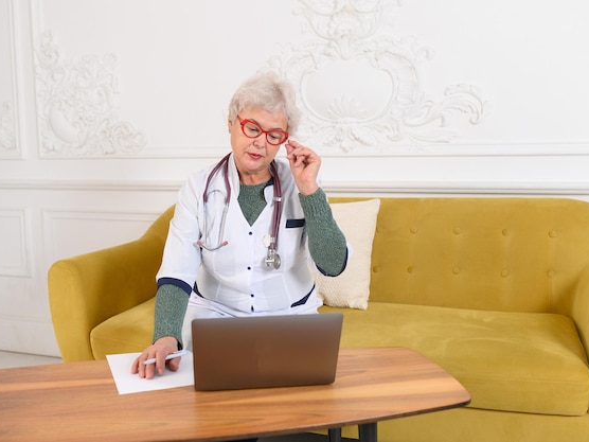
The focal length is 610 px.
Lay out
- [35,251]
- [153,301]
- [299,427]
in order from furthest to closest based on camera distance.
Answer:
[35,251]
[153,301]
[299,427]

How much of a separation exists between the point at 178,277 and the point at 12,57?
2397 millimetres

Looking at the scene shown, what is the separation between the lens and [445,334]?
2.07 metres

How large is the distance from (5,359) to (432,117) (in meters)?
2.61

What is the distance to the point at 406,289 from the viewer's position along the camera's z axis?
100 inches

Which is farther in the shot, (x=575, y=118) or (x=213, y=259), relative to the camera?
(x=575, y=118)

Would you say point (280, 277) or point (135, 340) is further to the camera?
point (135, 340)

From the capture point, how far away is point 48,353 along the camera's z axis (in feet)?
11.3

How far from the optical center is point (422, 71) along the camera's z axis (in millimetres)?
2737

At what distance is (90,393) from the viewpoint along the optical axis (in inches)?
48.9

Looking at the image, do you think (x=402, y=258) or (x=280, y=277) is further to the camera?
(x=402, y=258)

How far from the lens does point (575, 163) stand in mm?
2605

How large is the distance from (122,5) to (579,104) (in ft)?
7.49

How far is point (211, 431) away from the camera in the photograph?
106 cm

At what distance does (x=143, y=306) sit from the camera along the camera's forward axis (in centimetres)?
249

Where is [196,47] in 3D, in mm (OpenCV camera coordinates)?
(-494, -876, 3075)

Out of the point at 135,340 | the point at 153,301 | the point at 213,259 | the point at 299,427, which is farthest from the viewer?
the point at 153,301

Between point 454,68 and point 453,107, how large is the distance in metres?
0.17

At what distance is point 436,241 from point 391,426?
87cm

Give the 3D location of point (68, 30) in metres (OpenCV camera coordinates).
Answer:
(-1.22, -1.03, 3.30)

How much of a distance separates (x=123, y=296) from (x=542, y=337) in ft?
5.25

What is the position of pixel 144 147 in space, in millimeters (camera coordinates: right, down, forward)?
(-792, -386, 3226)

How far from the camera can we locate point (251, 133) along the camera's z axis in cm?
168
